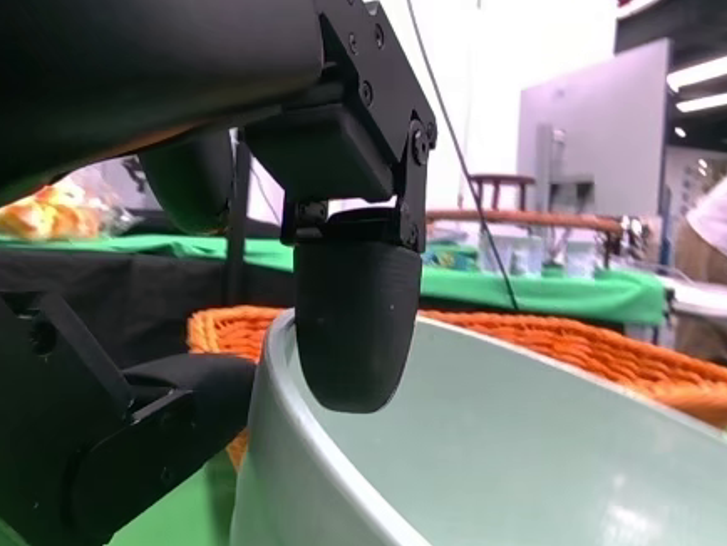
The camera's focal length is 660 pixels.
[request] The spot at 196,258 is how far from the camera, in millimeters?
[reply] 843
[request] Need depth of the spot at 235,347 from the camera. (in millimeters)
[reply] 413
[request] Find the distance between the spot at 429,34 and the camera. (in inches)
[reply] 78.6
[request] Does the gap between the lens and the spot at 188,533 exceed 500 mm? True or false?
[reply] false
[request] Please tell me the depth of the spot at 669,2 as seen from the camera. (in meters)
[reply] 4.916
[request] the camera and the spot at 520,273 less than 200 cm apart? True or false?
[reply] true
